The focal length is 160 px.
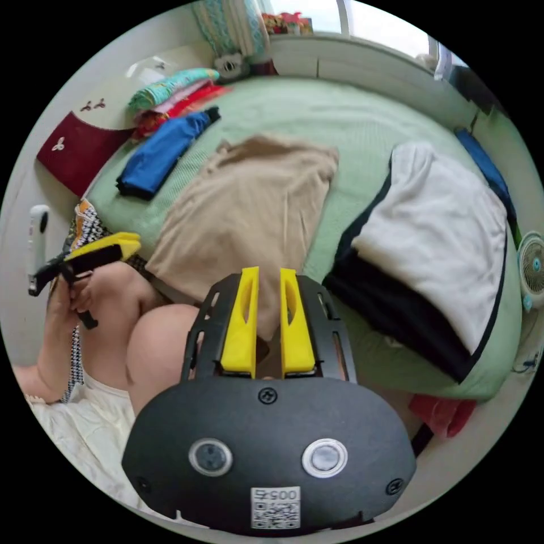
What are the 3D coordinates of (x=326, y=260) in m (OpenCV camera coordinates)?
(0.071, -0.019, 0.208)

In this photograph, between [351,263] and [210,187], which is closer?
[351,263]

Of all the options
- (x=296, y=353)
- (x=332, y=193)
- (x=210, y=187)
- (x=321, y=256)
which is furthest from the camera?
(x=210, y=187)

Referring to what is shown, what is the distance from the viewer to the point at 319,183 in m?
0.247

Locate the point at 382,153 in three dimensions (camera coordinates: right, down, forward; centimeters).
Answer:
(25.6, -28.5, 25.3)

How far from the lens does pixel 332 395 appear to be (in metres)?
0.043

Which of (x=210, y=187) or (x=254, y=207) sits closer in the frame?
(x=254, y=207)

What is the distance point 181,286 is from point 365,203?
35.0 cm

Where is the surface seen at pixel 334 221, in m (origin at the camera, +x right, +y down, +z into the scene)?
(0.090, -0.079, 0.219)

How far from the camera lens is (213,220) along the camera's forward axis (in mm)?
255

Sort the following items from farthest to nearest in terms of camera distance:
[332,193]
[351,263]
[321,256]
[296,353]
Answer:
[332,193] > [321,256] > [351,263] > [296,353]

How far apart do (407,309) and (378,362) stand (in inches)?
4.34

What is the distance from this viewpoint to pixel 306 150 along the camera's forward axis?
10.87 inches

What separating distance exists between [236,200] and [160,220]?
0.203m

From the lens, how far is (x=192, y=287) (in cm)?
25.0

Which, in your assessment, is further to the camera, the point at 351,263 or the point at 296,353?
the point at 351,263

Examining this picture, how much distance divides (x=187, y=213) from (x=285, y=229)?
0.201m

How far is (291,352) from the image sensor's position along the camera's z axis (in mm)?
65

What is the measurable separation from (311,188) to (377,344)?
0.877 ft

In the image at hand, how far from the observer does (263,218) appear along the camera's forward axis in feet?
0.793

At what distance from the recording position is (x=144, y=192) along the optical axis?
1.069ft

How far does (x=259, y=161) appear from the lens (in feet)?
0.937

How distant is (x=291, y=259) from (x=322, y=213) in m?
0.090
